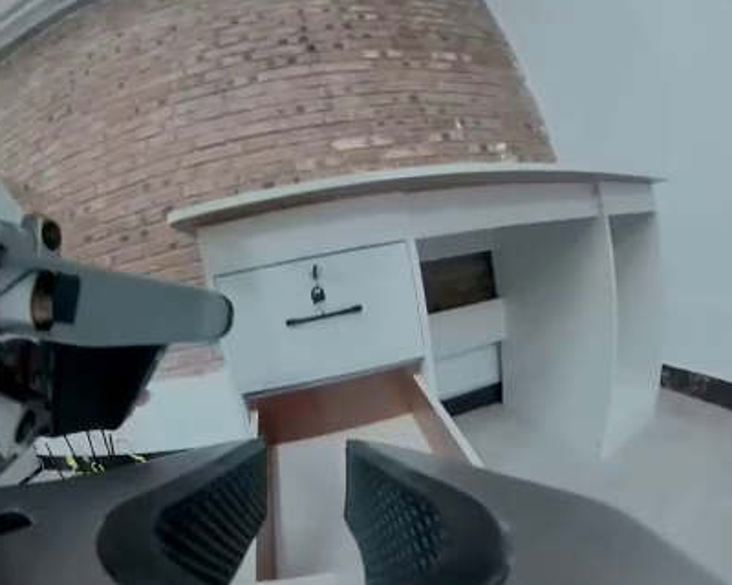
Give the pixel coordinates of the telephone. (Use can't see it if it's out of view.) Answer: can't see it
At which pixel can you see the open drawer, and how far away, in inches? (Use can't see it if it's out of view.) Answer: column 339, row 421, 17.9 inches
depth of the spot at pixel column 273, row 183
Give it in inches. Answer: ~35.4 inches
